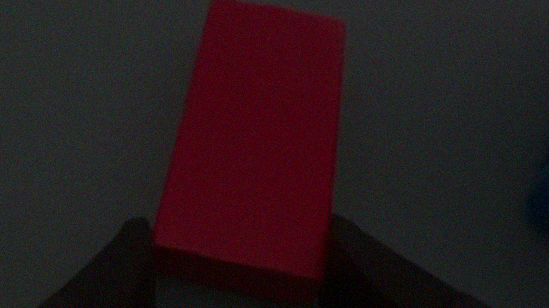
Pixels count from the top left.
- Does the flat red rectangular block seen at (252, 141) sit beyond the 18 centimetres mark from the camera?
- No.
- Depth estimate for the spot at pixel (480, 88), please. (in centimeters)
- 15.5 centimetres.
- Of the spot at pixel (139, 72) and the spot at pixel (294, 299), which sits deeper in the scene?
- The spot at pixel (139, 72).
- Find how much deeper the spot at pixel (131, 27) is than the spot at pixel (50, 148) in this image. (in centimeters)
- 2.1 centimetres.
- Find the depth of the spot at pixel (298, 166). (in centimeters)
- 11.5 centimetres.
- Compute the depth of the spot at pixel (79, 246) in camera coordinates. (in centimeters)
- 10.9 centimetres.
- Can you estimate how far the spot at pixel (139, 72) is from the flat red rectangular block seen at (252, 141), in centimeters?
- 3.6 centimetres.
